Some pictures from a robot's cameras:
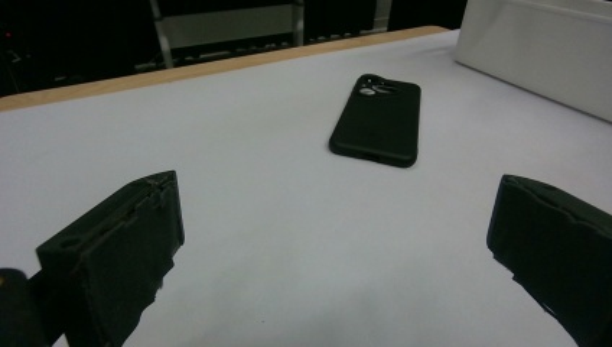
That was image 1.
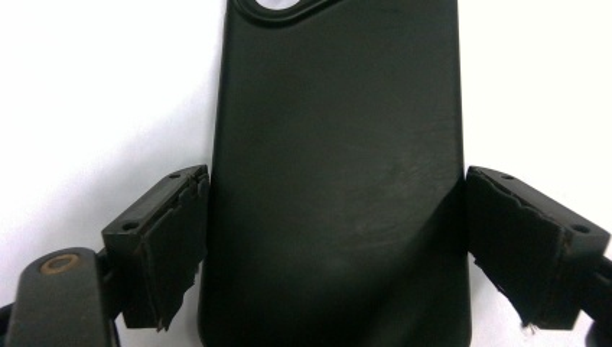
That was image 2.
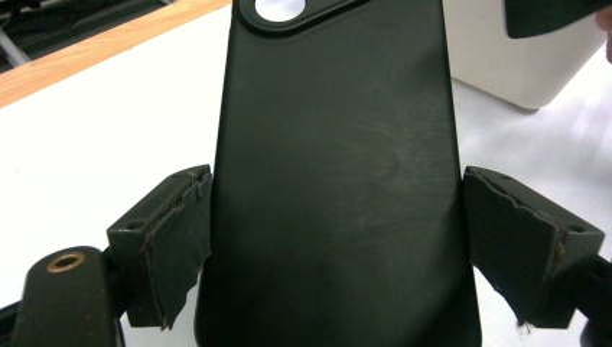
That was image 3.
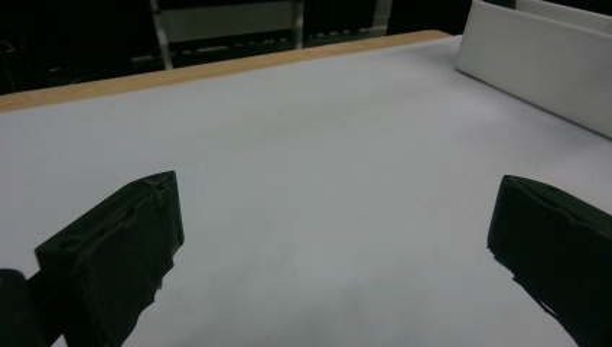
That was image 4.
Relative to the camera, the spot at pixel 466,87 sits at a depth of 17 inches.
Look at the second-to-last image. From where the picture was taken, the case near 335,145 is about 4 inches away.
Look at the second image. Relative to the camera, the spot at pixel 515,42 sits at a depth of 5 inches.
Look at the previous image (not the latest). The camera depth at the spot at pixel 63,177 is 9 inches.
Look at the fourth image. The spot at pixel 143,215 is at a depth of 3 inches.
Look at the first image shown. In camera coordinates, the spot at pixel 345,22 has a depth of 93 inches.
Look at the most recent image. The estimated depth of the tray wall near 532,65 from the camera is 15 inches.
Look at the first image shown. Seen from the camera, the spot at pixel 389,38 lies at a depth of 23 inches.
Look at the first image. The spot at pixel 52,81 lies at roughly 61 inches from the camera.
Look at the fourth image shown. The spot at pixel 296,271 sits 8 inches from the camera.
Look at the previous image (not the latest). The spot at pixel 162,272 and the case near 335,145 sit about 2 inches from each other.
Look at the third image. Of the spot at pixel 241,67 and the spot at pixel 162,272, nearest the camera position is the spot at pixel 162,272.
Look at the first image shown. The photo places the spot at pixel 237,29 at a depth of 64 inches.
